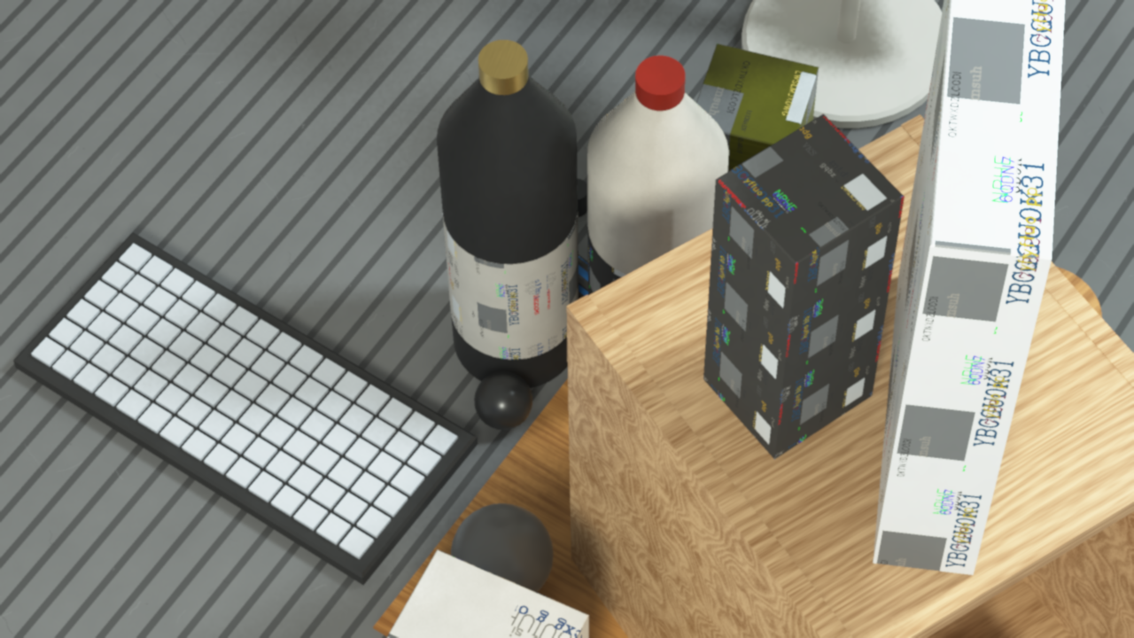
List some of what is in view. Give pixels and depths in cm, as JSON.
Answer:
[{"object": "box", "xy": [799, 283], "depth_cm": 135.5}, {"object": "bottle", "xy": [509, 220], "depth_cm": 171.3}]

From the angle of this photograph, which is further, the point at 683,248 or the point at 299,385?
the point at 299,385

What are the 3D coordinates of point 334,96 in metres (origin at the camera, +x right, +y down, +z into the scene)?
(-0.172, -0.165, 2.024)

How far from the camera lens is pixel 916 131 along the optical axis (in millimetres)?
1618

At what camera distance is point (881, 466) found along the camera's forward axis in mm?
1495

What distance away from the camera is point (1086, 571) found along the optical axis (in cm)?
169.1

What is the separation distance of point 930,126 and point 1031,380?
0.234 meters

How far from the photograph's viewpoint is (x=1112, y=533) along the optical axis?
163.3 centimetres

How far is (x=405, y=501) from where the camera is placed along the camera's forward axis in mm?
1821

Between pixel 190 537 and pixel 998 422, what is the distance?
686 millimetres

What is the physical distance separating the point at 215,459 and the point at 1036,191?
0.773 m

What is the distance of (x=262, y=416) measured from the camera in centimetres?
185.5

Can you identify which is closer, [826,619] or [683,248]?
[826,619]

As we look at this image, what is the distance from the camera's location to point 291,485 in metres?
1.828

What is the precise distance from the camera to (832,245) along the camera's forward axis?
4.419 feet

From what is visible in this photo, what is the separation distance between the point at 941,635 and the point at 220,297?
55.1 cm

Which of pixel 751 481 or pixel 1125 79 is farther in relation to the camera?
pixel 1125 79

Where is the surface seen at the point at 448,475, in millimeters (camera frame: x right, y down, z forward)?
(-80, 105, 1839)
